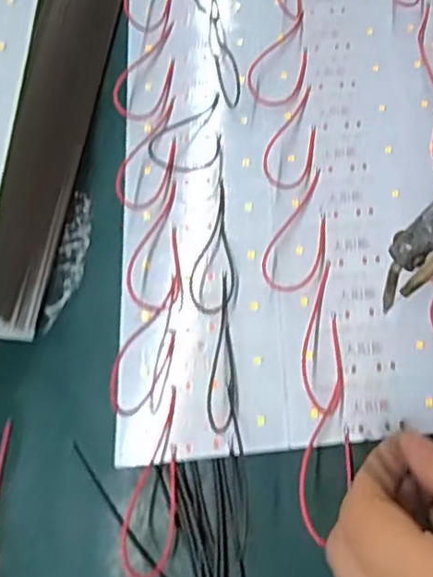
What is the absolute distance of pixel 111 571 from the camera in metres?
0.260

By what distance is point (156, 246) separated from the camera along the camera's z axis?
27.3cm

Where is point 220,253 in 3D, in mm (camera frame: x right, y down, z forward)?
(3, -17, 270)

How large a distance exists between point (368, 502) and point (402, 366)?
0.062m

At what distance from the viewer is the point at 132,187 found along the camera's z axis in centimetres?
27.7

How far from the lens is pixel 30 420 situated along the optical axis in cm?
27.4

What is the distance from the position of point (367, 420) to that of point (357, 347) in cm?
2.9

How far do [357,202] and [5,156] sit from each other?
5.93 inches

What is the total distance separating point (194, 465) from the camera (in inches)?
10.24

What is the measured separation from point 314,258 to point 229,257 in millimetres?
39

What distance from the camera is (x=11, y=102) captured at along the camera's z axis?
23.4cm

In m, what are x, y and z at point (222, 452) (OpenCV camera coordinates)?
(0.005, 0.062, 0.257)

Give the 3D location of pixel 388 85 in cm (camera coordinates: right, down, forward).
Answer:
(8.7, -10.3, 27.1)

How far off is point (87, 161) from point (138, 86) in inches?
1.78

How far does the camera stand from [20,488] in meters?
0.270

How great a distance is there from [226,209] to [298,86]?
74 mm

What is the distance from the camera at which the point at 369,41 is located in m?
0.276

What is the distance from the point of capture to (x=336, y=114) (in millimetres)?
274
